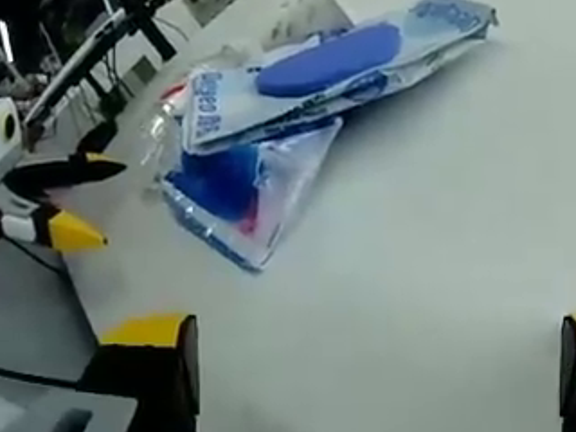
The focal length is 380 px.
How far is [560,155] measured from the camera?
14.0 cm

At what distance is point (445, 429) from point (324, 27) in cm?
29.3

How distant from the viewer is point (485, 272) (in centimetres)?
13.7

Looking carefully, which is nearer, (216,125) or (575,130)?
(575,130)

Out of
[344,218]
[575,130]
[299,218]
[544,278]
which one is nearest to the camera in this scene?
[544,278]

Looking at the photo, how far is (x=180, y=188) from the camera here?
287 mm

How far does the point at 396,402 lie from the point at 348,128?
172 mm

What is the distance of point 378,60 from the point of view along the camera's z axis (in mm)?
219

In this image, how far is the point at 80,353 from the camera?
0.908 feet

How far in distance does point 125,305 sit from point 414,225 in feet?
0.741

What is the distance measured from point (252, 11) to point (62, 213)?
0.496 meters

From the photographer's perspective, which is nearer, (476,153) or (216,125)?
(476,153)

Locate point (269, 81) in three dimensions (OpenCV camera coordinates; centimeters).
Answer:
(-1.5, -8.9, 24.6)

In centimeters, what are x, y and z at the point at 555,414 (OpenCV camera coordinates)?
(8.2, 7.3, 9.1)

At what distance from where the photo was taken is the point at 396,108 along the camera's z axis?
22.6 cm

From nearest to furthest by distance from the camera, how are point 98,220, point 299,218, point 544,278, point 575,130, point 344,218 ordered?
1. point 544,278
2. point 575,130
3. point 344,218
4. point 299,218
5. point 98,220

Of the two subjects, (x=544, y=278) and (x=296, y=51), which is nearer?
(x=544, y=278)

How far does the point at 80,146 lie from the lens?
1.949 ft

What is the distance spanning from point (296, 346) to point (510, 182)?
0.409 ft

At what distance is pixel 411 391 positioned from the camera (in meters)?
0.129

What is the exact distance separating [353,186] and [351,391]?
11.2cm

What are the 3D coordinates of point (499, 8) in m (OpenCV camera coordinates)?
(0.159, -0.158, 0.226)

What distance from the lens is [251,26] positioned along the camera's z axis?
0.539 m
